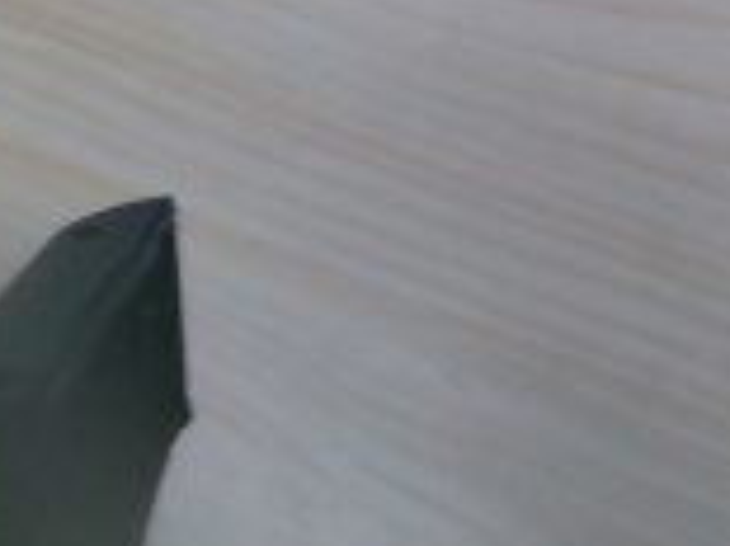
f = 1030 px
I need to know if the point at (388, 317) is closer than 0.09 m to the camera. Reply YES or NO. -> NO
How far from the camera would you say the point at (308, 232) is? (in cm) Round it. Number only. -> 18
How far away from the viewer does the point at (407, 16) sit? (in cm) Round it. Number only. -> 21
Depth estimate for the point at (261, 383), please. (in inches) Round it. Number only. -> 6
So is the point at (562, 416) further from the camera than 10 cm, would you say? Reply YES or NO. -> YES
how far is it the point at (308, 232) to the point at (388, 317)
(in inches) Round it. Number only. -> 1
